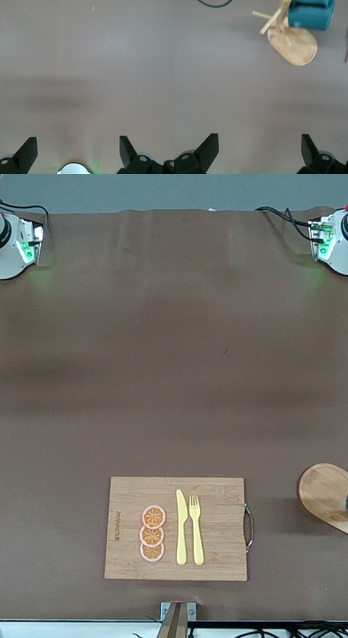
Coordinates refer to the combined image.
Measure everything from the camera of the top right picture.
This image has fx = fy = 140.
Prompt: How far in the gripper's pointing direction does the cup seen at 309,17 lie beyond the fingertips (m)?
Response: That'd be 0.185m.

Prompt: How much up or down, in end-effector terms, separates the jaws' aim from the cup seen at 309,17 (m)?
Response: Go 0.216m up.

Prompt: Is it a move to the right to line the TCP up with the cup seen at 309,17?
Response: Yep.

